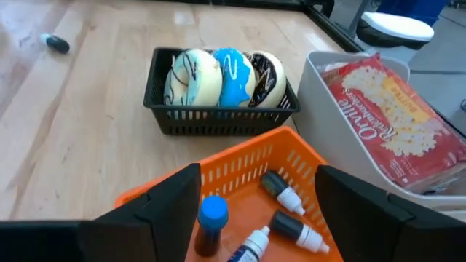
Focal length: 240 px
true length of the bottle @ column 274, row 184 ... 4.7 centimetres.
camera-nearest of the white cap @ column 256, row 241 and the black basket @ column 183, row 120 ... The white cap.
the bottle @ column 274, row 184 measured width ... 1.6 centimetres.
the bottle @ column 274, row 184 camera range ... 21.1 centimetres.
